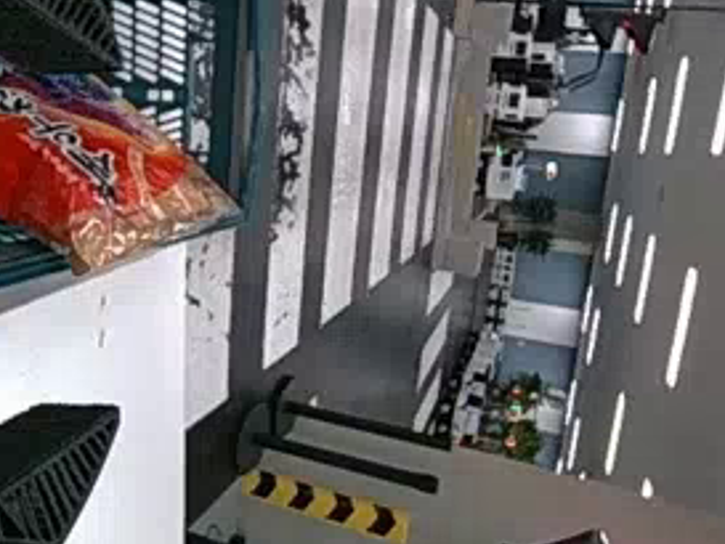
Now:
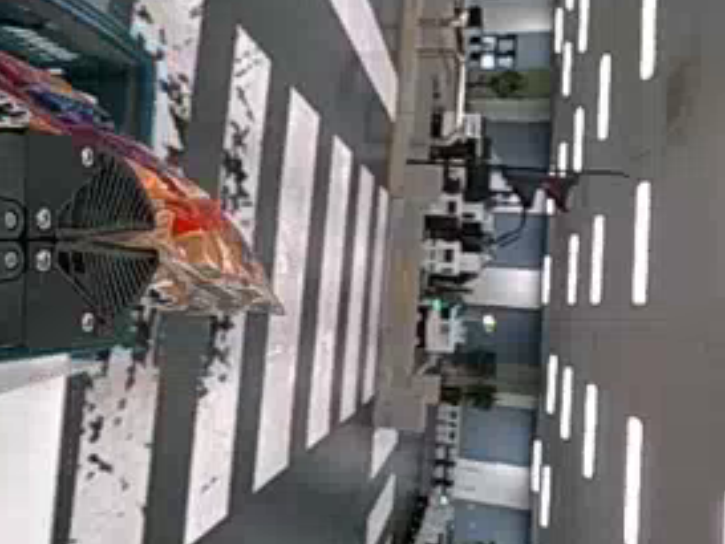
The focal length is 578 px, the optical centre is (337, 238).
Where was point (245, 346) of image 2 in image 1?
[311, 194]
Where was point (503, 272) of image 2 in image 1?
[570, 117]
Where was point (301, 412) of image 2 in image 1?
[363, 255]
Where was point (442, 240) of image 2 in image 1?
[508, 83]
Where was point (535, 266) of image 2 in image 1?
[606, 111]
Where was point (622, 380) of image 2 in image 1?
[685, 231]
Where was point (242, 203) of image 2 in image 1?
[306, 52]
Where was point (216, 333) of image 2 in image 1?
[284, 183]
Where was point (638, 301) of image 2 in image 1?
[716, 150]
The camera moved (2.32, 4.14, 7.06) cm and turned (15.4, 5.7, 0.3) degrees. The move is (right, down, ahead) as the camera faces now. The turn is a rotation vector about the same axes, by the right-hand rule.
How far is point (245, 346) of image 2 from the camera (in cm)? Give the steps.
Same point in image 1: (311, 194)
Lens distortion: small
Corrected for the turn = (311, 194) rotated by (-15.4, -5.7, -0.3) degrees = (252, 352)
Shift in x = 252 − 245 = 7 px, too small to triangulate
Estimated depth ≈ 284.3 cm
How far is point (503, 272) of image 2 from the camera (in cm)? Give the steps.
Same point in image 1: (570, 117)
Lens distortion: small
Corrected for the turn = (570, 117) rotated by (-15.4, -5.7, -0.3) degrees = (501, 275)
Shift in y = 275 − 272 = 3 px, too small to triangulate
Estimated depth ≈ 1349.4 cm
